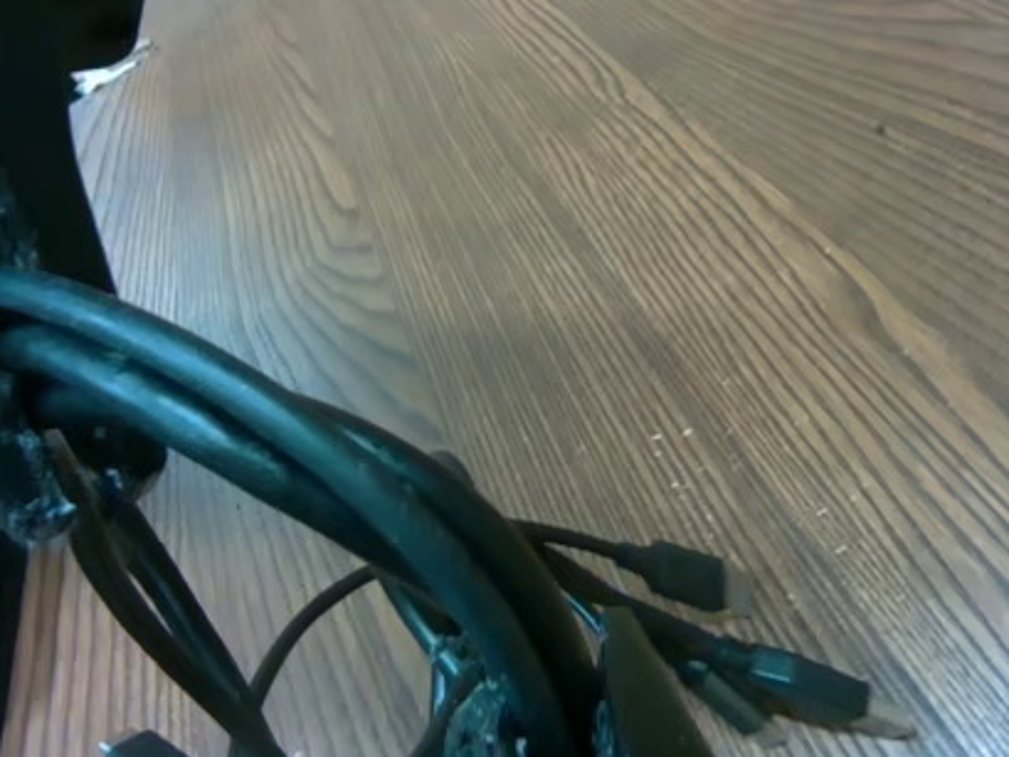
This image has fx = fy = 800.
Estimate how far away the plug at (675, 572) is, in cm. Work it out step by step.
True size ≈ 4.1 cm
Endpoints: (618, 555), (748, 594)
Size in pixels = √((748 - 618)² + (594 - 555)²) = 136 px
Depth = focal length · true size / size in pixels = 800 · 4.1 / 136 = 24.1 cm
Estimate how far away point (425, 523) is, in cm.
7.3
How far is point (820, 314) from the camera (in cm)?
28.0
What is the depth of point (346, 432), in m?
0.073
